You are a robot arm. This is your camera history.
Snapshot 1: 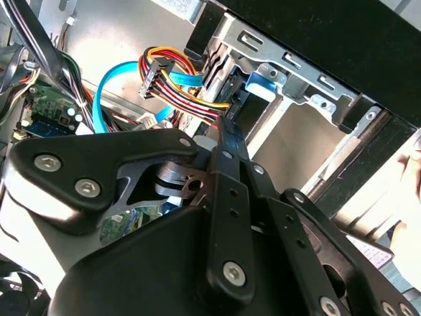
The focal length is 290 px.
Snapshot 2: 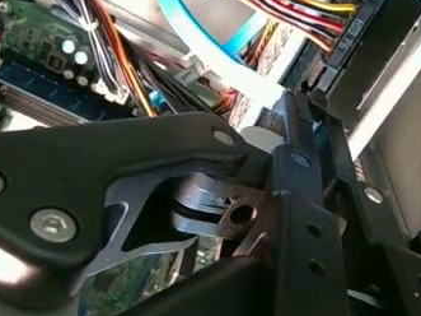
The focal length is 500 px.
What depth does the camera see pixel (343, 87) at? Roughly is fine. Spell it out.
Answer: seventeen centimetres
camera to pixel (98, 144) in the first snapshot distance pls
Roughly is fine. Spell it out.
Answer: nine centimetres
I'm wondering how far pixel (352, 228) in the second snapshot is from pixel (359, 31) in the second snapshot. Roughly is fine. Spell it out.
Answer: seven centimetres
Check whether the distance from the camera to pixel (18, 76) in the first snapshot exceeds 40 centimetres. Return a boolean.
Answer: false
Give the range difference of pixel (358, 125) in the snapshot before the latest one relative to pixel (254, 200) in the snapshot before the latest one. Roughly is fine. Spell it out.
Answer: five centimetres
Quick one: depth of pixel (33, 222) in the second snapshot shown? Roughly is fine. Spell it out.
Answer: seven centimetres
